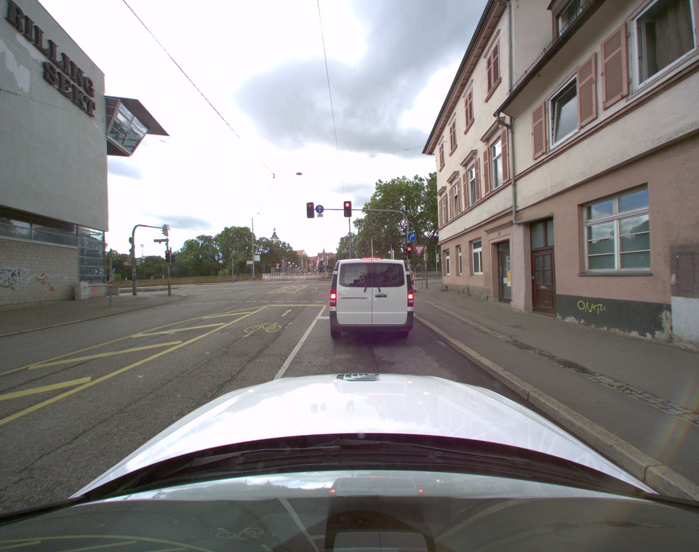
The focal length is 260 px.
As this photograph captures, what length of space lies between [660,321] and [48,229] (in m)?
25.7

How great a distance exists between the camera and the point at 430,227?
49.3m

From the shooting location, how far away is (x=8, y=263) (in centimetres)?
1278

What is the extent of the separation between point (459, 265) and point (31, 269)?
2371 centimetres

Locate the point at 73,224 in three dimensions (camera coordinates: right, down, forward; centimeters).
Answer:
(-1661, -292, 1547)

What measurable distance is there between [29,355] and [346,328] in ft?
20.8

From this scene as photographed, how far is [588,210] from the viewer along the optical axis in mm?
6834

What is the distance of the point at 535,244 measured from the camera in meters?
8.82

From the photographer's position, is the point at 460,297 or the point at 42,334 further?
the point at 460,297

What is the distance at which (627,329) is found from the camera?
5.66m

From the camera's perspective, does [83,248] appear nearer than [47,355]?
No

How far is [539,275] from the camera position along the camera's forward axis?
8766mm

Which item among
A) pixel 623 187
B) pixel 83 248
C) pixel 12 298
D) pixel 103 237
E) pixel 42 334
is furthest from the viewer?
pixel 103 237

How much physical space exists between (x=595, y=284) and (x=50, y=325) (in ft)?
55.3

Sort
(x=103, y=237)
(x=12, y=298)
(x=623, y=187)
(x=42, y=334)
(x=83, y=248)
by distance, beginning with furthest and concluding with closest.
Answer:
1. (x=103, y=237)
2. (x=83, y=248)
3. (x=12, y=298)
4. (x=42, y=334)
5. (x=623, y=187)

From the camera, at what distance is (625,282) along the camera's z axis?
223 inches

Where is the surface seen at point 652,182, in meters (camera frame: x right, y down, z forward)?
(5.83, -1.78, 5.11)

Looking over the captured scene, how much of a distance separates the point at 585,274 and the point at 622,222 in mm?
1398

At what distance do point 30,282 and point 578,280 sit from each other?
24.0 m

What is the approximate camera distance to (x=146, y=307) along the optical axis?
522 inches

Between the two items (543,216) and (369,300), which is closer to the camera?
(369,300)

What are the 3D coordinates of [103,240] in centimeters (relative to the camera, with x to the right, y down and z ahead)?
(-1848, -249, 1930)

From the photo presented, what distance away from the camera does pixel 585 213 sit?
6782 mm
